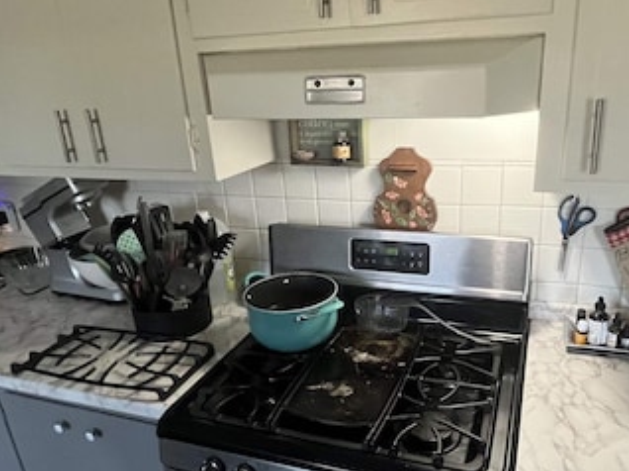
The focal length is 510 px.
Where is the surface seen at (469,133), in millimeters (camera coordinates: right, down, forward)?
(421, -267, 1324)

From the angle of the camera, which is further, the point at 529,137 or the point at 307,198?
the point at 307,198

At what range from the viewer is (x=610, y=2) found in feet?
2.90

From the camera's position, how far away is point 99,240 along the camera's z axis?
5.57 feet

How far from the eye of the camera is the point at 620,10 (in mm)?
881

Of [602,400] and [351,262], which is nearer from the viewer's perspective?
[602,400]

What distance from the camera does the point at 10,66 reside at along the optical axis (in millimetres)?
1466

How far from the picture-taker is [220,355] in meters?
1.39

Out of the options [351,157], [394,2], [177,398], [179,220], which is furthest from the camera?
[179,220]

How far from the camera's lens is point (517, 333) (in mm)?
1303

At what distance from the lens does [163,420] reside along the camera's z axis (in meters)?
1.14

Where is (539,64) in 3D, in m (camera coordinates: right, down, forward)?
(0.44, -0.33, 0.96)

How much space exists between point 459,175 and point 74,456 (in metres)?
1.29

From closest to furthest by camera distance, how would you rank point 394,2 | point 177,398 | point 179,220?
point 394,2, point 177,398, point 179,220

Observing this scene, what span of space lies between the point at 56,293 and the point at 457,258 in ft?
4.54

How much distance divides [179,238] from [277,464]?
0.75 metres

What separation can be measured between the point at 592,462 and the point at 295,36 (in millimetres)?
1041

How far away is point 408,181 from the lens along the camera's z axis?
1409 mm

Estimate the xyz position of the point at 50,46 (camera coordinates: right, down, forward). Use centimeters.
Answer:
(-66, -48, 139)

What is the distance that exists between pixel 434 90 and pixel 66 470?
139 cm

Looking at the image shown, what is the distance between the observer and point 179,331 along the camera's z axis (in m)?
1.47

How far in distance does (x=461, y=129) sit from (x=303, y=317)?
642 mm

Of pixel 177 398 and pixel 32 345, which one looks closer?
pixel 177 398
